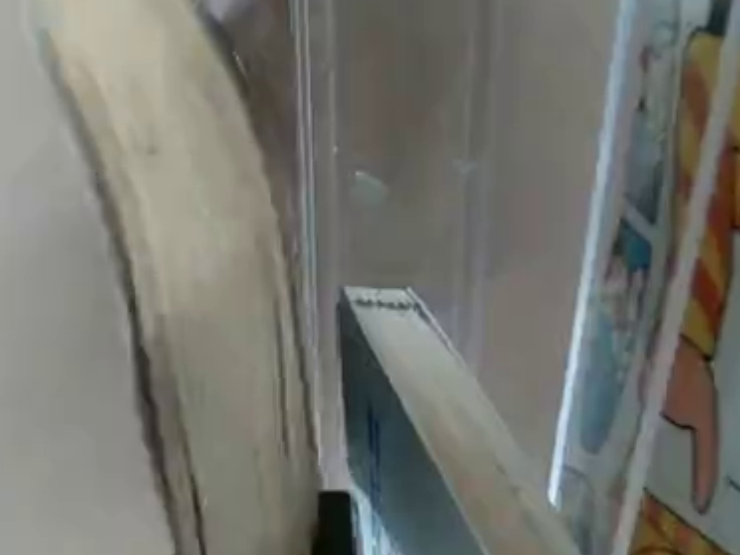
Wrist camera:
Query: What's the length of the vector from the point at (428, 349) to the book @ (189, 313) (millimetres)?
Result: 106 mm.
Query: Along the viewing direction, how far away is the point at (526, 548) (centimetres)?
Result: 15.1 cm.
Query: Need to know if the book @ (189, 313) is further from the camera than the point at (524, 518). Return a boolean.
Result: False
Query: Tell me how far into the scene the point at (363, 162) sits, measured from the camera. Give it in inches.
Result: 12.1 in.
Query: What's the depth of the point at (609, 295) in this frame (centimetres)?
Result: 14.4 cm.
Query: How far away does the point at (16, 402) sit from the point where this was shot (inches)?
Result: 14.2 in.
